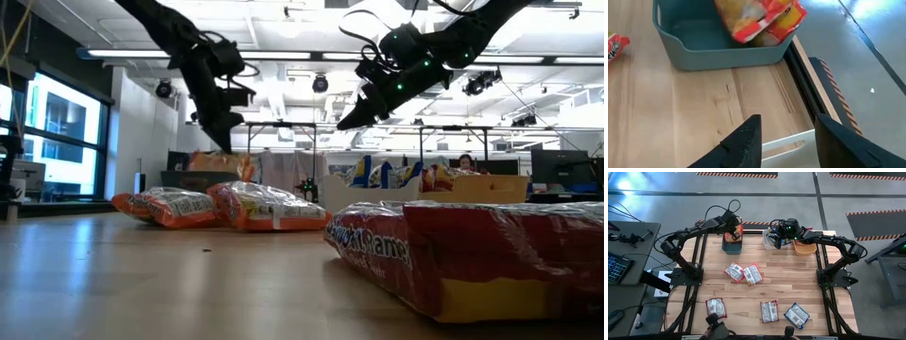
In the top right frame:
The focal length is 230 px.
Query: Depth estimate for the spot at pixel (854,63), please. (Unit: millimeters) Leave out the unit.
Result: 1744
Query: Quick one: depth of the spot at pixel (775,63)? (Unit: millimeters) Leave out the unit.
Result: 391
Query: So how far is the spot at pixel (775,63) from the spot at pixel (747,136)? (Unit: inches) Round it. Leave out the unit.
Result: 13
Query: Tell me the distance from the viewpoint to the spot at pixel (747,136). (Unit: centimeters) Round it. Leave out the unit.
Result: 8
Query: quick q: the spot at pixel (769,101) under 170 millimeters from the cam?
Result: no
